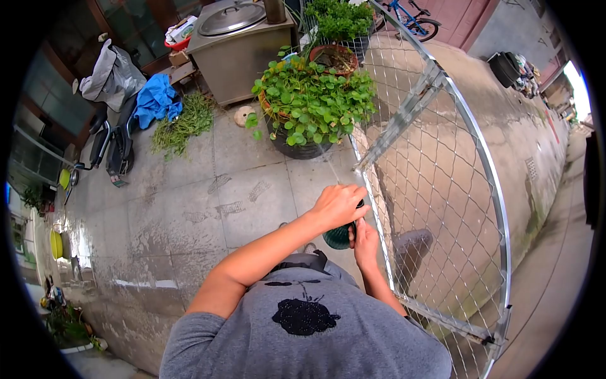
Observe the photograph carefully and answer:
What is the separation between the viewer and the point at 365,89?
871 millimetres

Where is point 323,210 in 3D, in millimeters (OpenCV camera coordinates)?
(38, 61, 369)

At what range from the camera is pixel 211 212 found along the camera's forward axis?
4.719 ft

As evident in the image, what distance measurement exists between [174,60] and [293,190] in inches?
76.77

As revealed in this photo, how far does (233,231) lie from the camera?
1416 mm

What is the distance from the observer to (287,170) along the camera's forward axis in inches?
61.33

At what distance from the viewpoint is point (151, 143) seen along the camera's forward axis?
1.59m

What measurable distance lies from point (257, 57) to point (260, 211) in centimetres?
117.4

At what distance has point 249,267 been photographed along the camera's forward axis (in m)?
0.32

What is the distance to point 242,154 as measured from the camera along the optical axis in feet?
5.09

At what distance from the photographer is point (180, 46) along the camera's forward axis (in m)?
1.37

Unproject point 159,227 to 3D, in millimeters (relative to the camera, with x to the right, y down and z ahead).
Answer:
(-1342, 447, 1404)

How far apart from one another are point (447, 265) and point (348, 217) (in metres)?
0.62

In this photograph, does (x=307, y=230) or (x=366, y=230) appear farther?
(x=366, y=230)

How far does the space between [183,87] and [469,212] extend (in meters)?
3.52

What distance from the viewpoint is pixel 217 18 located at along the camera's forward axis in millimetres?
970

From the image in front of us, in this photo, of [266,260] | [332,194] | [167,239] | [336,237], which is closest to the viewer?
[266,260]

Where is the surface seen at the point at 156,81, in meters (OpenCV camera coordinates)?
(-1.554, -1.031, 1.407)

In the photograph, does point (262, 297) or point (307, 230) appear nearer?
point (262, 297)

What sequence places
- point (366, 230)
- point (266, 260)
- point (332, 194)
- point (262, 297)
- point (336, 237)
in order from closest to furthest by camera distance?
point (262, 297) → point (266, 260) → point (332, 194) → point (366, 230) → point (336, 237)

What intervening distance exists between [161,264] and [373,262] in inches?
71.85

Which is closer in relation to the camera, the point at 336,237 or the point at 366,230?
the point at 366,230

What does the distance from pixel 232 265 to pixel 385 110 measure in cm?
204.3
